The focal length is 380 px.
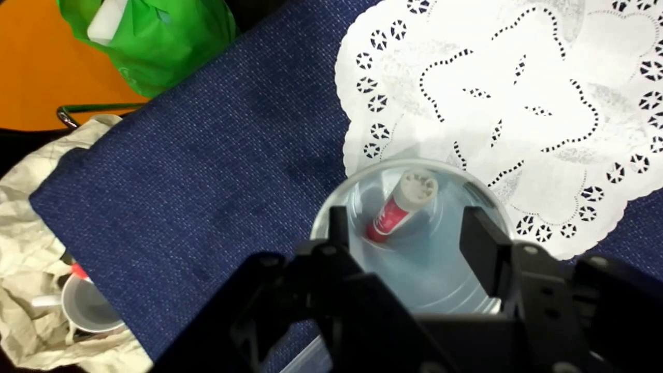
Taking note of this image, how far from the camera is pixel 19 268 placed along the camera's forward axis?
1.465 feet

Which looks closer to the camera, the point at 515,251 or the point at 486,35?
the point at 515,251

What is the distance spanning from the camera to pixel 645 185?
27.3 centimetres

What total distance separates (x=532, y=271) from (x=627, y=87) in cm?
23.2

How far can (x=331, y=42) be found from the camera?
27.3 centimetres

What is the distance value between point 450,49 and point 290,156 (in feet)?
0.45

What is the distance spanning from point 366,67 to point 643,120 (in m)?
0.20

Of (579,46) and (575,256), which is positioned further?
(575,256)

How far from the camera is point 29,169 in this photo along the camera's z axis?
1.519 feet

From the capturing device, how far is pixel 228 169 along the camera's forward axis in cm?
29.6

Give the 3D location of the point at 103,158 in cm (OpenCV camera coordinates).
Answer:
(-18.0, -2.2, 29.7)

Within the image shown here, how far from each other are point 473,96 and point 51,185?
334 mm

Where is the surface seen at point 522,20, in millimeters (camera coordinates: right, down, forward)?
(129, -114, 261)

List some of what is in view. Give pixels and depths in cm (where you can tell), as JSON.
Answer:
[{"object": "cup", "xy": [432, 272]}, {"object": "bed", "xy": [222, 166], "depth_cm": 29.6}, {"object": "doily", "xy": [513, 104], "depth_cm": 27.3}, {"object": "marker", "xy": [398, 212]}]

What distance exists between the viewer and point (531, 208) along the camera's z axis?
0.29 m

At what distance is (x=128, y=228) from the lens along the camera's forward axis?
311 mm

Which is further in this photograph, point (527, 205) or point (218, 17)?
point (218, 17)

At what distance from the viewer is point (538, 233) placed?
0.29 meters
